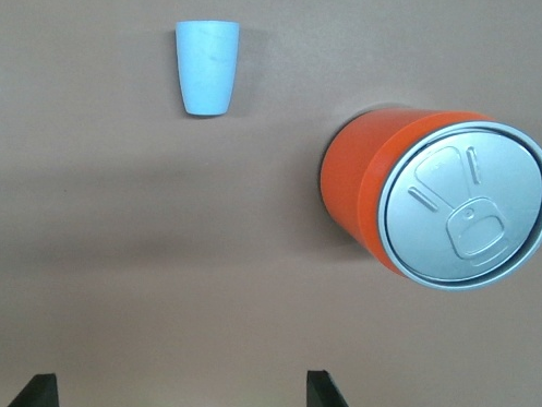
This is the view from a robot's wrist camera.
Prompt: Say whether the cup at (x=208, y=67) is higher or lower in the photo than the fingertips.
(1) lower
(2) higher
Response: 2

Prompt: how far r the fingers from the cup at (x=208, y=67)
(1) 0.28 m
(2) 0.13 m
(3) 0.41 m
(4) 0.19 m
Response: 3

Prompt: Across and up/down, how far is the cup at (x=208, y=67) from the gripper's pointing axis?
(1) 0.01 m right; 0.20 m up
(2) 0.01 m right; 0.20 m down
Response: 1

